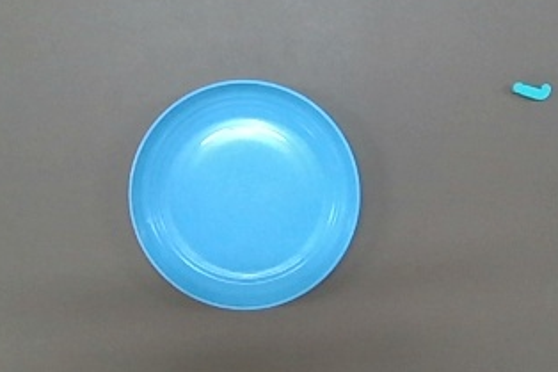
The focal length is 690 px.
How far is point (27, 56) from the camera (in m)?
0.596
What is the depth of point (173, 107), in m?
0.580
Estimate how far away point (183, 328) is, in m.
0.624
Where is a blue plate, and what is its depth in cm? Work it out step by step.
Location: (246, 193)
Edges: (130, 194), (359, 194)
Apparent size = 359 - 130 = 229 px
Real size ≈ 19.7 cm
Distance from the camera = focal length * real size / apparent size = 690 * 19.7 / 229 = 59.4 cm
